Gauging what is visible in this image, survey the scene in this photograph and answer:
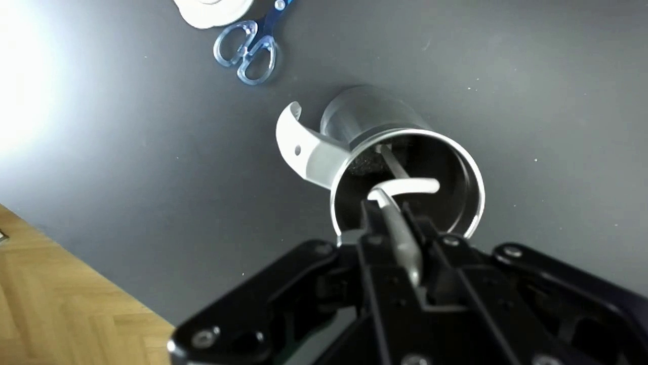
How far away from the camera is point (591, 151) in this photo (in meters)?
0.443

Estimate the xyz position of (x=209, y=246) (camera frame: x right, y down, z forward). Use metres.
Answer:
(-0.148, 0.079, 0.473)

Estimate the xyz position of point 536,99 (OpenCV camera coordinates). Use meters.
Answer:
(0.239, -0.097, 0.422)

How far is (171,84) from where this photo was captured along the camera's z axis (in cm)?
41.0

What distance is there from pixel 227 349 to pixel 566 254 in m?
0.529

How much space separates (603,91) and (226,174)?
44.3cm

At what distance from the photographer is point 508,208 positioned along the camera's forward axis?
0.464 m

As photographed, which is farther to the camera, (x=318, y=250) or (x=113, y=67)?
(x=113, y=67)

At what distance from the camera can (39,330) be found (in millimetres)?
1419

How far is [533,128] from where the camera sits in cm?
43.3

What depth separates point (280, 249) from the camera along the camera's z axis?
47.6 centimetres

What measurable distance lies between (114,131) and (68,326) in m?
1.370

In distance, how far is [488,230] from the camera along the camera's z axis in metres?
0.474

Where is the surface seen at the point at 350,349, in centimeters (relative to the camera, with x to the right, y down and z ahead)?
(0.5, 3.7, 8.3)

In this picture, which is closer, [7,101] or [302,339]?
[302,339]

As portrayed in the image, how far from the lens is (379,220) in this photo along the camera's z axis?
5.82 inches

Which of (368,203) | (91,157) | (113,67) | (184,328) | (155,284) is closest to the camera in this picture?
(184,328)

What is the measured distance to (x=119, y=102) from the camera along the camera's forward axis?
1.363 ft

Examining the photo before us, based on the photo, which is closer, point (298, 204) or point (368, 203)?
point (368, 203)

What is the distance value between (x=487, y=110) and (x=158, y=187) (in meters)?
0.396

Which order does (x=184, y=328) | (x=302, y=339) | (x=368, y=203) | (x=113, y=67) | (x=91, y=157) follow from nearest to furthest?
(x=184, y=328)
(x=302, y=339)
(x=368, y=203)
(x=113, y=67)
(x=91, y=157)

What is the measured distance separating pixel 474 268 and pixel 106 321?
5.385 ft

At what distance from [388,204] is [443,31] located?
1.001 feet
